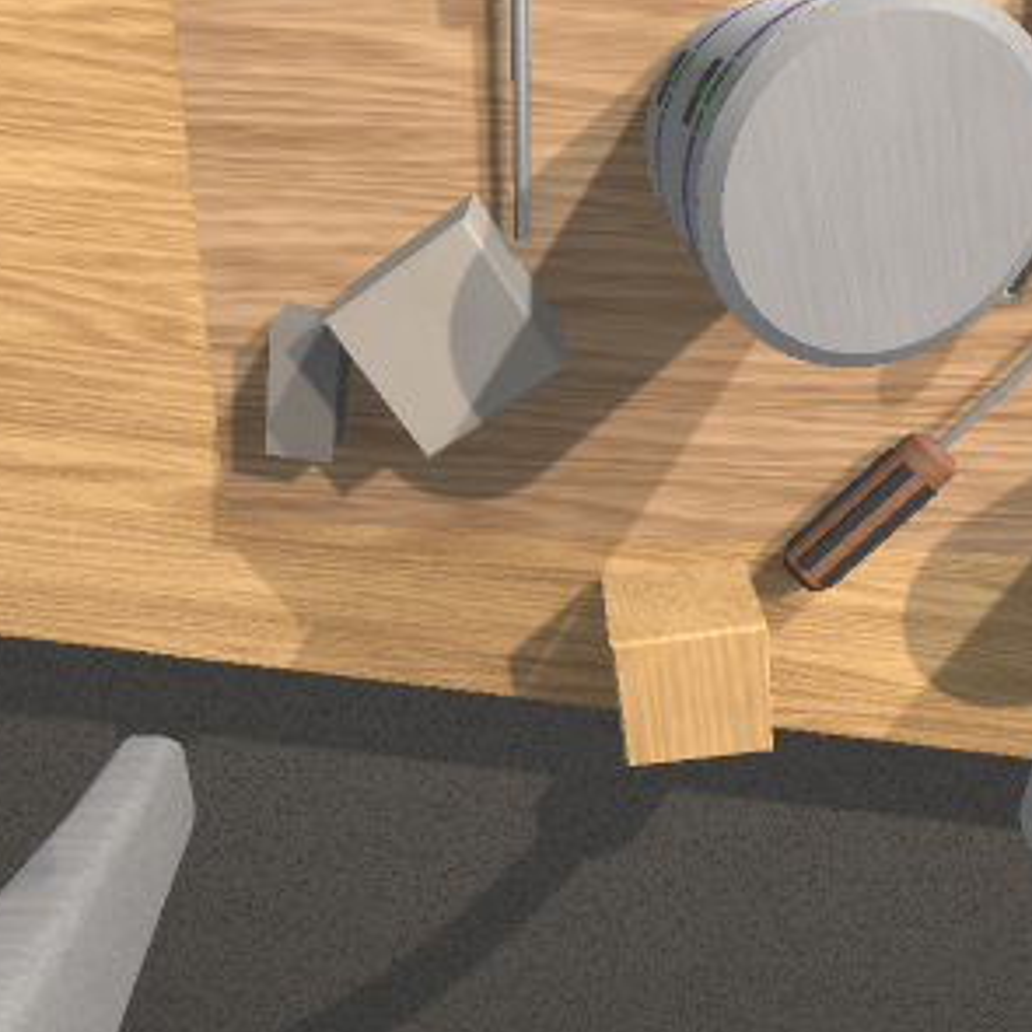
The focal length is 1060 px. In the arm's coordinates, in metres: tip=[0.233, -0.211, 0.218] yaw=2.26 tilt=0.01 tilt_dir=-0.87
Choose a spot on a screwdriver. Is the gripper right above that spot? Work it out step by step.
Screwdriver: pixel (907, 477)
Where the gripper would land: (564, 313)
Offset right in the image ~ 0.107 m
Offset up in the image ~ -0.045 m
Image right, in the arm's axes = (cos(yaw), sin(yaw)) = (cos(2.26), sin(2.26)) = (-0.636, 0.772)
Image up, in the arm's axes = (-sin(yaw), cos(yaw)) = (-0.772, -0.636)
Move = offset right * image right + offset up * image up = 0.107 * (-0.636, 0.772) + (-0.045) * (-0.772, -0.636) = (-0.033, 0.111) m
Goal = tip + move = (0.233, -0.211) + (-0.033, 0.111) = (0.200, -0.100) m
Length of the move = sqrt((-0.033)**2 + 0.111**2) = 0.116 m
Lined up (within 0.02 m)? 0.116 >= 0.02, so no
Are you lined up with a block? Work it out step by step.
Block: pixel (449, 327)
Where the gripper would land: (564, 313)
Offset right in the image ~ -0.031 m
Offset up in the image ~ 0.008 m
Image right, in the arm's axes = (cos(yaw), sin(yaw)) = (cos(2.26), sin(2.26)) = (-0.636, 0.772)
Image up, in the arm's axes = (-sin(yaw), cos(yaw)) = (-0.772, -0.636)
Move = offset right * image right + offset up * image up = -0.031 * (-0.636, 0.772) + 0.008 * (-0.772, -0.636) = (0.014, -0.029) m
Goal = tip + move = (0.233, -0.211) + (0.014, -0.029) = (0.247, -0.240) m
Length of the move = sqrt(0.014**2 + (-0.029)**2) = 0.032 m
Lined up (within 0.02 m)? 0.032 >= 0.02, so no
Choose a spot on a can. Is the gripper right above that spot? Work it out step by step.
Can: pixel (858, 162)
Where the gripper would land: (564, 313)
Offset right in the image ~ 0.049 m
Offset up in the image ~ 0.055 m
Image right, in the arm's axes = (cos(yaw), sin(yaw)) = (cos(2.26), sin(2.26)) = (-0.636, 0.772)
Image up, in the arm's axes = (-sin(yaw), cos(yaw)) = (-0.772, -0.636)
Move = offset right * image right + offset up * image up = 0.049 * (-0.636, 0.772) + 0.055 * (-0.772, -0.636) = (-0.074, 0.003) m
Goal = tip + move = (0.233, -0.211) + (-0.074, 0.003) = (0.159, -0.208) m
Length of the move = sqrt((-0.074)**2 + 0.003**2) = 0.074 m
Lined up (within 0.02 m)? 0.074 >= 0.02, so no
